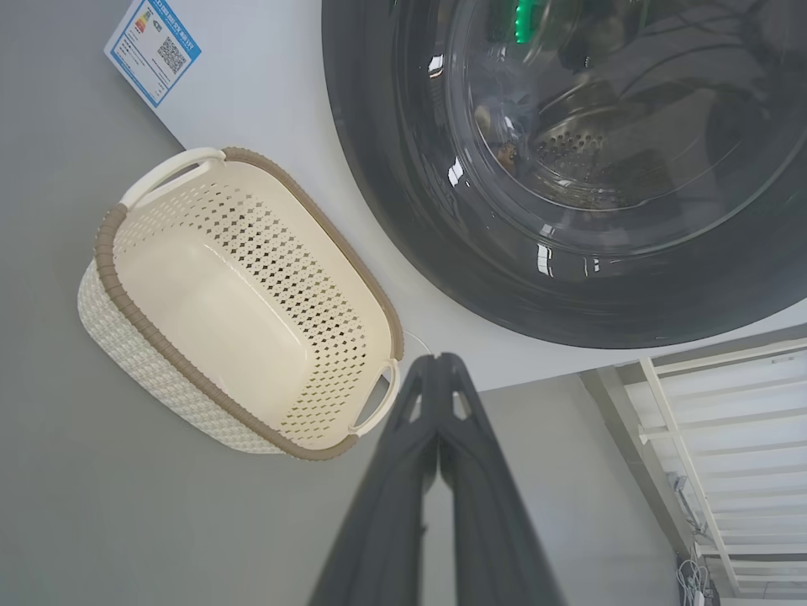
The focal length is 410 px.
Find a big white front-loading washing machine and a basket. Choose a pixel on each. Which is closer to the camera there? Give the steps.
Big white front-loading washing machine: pixel (622, 179), depth: about 36.5 cm
Basket: pixel (237, 312), depth: about 47.8 cm
Depths: 36.5 < 47.8
Closer: big white front-loading washing machine
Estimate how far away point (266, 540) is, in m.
0.42
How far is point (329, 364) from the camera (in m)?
0.51
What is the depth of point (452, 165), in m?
0.37
